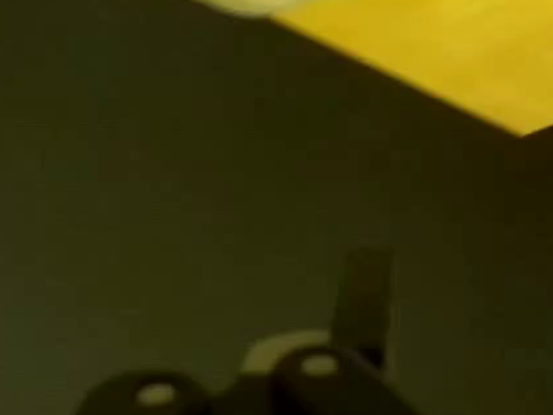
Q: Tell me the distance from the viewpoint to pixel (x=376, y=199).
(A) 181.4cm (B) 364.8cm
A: A
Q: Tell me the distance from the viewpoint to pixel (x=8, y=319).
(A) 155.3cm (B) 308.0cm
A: A
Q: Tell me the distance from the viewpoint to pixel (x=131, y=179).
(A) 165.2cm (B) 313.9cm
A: A
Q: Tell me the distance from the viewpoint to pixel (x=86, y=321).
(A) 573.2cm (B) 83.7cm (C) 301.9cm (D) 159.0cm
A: D
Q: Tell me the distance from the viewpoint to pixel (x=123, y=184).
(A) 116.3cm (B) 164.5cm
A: B
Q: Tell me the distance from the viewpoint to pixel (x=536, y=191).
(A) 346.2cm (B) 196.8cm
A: B
